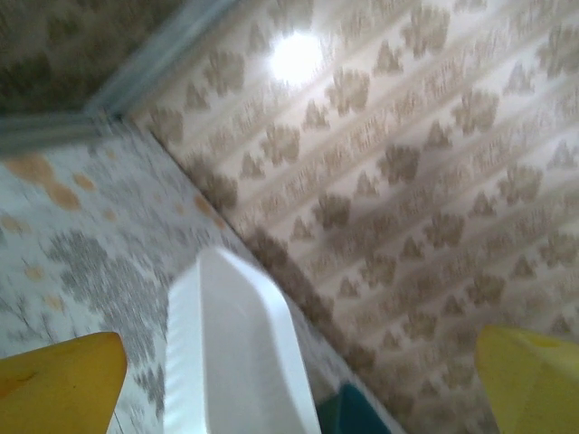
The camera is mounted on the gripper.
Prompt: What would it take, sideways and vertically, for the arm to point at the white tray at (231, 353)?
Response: Correction is 8 cm left and 26 cm down.

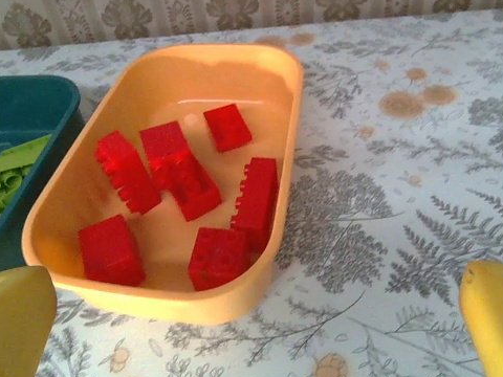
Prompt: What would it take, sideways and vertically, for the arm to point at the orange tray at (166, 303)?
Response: Correction is 5 cm left and 10 cm down.

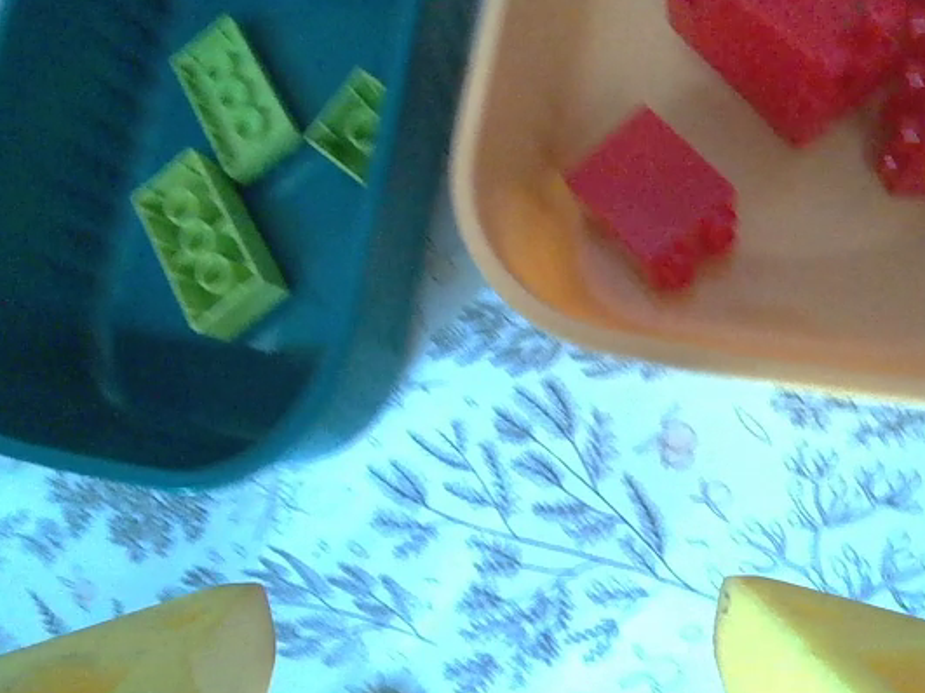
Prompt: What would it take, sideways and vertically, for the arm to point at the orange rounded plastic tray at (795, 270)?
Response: Correction is 9 cm right and 1 cm up.

